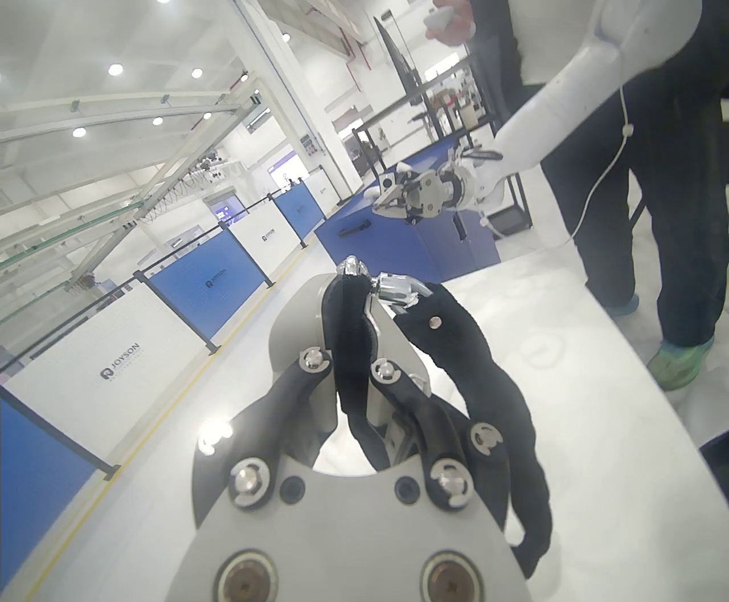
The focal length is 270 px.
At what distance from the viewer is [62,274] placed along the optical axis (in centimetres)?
471.1

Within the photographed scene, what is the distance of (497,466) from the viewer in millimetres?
67

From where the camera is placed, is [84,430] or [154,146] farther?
[154,146]

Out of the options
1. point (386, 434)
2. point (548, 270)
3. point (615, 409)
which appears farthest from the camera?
point (548, 270)

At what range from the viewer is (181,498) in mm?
1445

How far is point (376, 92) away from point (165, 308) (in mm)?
6323

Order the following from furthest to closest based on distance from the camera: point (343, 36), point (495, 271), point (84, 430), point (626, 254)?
1. point (343, 36)
2. point (84, 430)
3. point (626, 254)
4. point (495, 271)

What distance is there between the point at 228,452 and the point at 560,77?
0.573m

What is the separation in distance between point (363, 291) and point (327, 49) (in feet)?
25.579

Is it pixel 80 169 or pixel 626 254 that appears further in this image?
pixel 80 169

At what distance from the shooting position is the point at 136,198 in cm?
515.3

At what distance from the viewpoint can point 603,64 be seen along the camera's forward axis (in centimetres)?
33.1

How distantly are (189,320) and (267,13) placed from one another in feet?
18.156

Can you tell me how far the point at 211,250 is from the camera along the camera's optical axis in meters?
3.366

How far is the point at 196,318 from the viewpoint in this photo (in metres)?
3.011

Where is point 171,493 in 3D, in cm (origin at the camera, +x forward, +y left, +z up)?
(152.1, 107.7, -113.8)

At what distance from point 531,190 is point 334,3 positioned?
6594mm

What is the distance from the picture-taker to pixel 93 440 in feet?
6.731

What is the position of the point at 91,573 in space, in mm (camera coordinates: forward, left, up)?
(1276, 1454, -1505)

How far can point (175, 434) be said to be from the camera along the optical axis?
2.056 metres

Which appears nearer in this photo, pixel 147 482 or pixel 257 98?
pixel 147 482

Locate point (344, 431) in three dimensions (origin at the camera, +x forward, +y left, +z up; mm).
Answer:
(452, 16, -219)

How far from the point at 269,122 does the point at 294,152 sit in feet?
2.616
